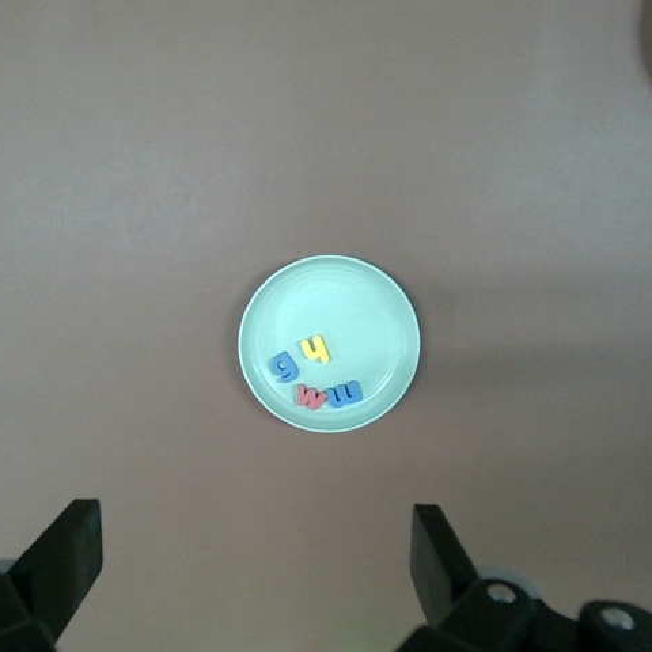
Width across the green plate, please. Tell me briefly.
7.9 inches
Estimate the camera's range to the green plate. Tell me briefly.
The depth is 23.4 inches.
